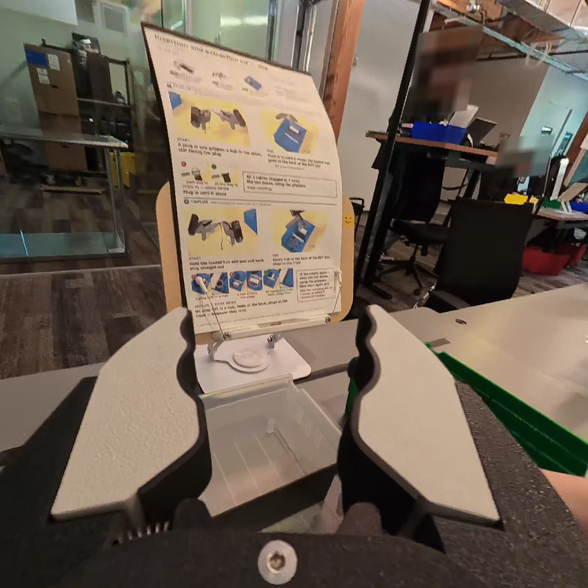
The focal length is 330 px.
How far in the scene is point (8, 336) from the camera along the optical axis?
1687 millimetres

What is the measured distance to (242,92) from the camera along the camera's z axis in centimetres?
53.3

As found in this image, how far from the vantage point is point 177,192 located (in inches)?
17.80

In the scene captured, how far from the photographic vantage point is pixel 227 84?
525 millimetres

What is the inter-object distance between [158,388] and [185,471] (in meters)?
0.026

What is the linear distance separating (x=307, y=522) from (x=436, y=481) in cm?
40.8

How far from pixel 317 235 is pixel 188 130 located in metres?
0.244

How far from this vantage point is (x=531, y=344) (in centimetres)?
101.8

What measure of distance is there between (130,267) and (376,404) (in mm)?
2989

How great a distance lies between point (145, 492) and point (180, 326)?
59 mm

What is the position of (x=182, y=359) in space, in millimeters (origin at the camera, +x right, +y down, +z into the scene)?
(-33, 20, 93)

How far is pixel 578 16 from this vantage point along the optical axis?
455.7 cm

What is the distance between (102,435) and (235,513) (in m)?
0.316

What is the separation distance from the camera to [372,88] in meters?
5.365

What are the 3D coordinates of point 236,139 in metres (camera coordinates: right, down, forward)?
(-0.085, -0.216, 0.501)

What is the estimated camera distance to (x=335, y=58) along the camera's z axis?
9.458ft

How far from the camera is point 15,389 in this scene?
0.493 m

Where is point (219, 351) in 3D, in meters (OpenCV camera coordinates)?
(-0.157, 0.123, 0.662)
